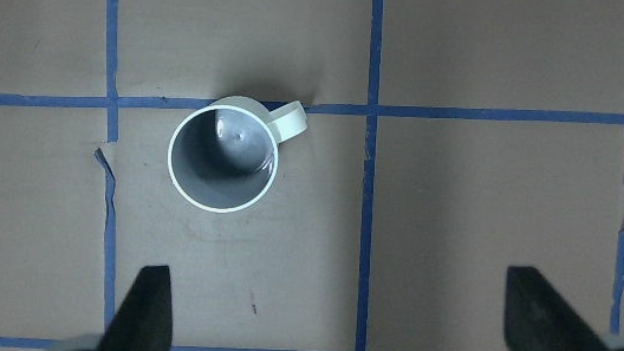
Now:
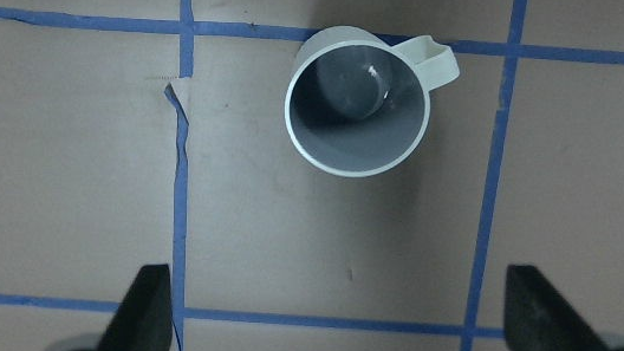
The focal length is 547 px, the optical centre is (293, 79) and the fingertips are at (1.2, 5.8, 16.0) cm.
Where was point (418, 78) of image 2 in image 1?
[270, 132]
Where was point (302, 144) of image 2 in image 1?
[185, 188]
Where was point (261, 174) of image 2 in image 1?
[176, 221]
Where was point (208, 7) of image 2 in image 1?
[128, 85]
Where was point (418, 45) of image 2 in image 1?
[287, 108]
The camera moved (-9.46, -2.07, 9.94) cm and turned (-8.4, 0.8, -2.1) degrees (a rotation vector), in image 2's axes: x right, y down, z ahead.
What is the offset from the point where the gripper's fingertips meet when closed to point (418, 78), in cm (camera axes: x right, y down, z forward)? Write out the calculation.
Same point in image 1: (270, 132)
Lens distortion: small
Corrected for the turn = (270, 132) rotated by (8.4, -0.8, 2.1) degrees = (262, 51)
Shift in x = 262 - 418 = -156 px
Pixels from centre = 262 - 293 = -31 px
Depth = (focal length · move right - pixels from centre · move ahead) / shift = (547 · (-9.46) - (-31) · 9.94) / (-156) = (-5174.62 - (-308.14)) / (-156) = -4866.48 / (-156) = 31.2 cm
Right of the camera = (x - centre x) · depth / focal length = (418 - 293) · 31.2 / 547 = 7.1 cm
Down from the camera = (y - centre y) · depth / focal length = (78 - 79) · 31.2 / 547 = -0.1 cm
Offset = (right, down, depth) - fingertips = (7.1, -0.1, 31.2) - (1.2, 5.8, 16.0) = (5.9, -5.9, 15.2) cm
Would the fingertips close on that exact spot? no
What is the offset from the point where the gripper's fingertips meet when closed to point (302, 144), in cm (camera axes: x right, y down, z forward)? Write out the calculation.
Same point in image 1: (185, 188)
Lens distortion: small
Corrected for the turn = (185, 188) rotated by (8.4, -0.8, 2.1) degrees = (177, 103)
Shift in x = 177 - 302 = -125 px
Pixels from centre = 177 - 293 = -116 px
Depth = (focal length · move right - pixels from centre · move ahead) / shift = (547 · (-9.46) - (-116) · 9.94) / (-125) = (-5174.62 - (-1153.04)) / (-125) = -4021.58 / (-125) = 32.2 cm
Right of the camera = (x - centre x) · depth / focal length = (302 - 293) · 32.2 / 547 = 0.5 cm
Down from the camera = (y - centre y) · depth / focal length = (144 - 79) · 32.2 / 547 = 3.8 cm
Offset = (right, down, depth) - fingertips = (0.5, 3.8, 32.2) - (1.2, 5.8, 16.0) = (-0.7, -2.0, 16.2) cm
Would the fingertips close on that exact spot? no
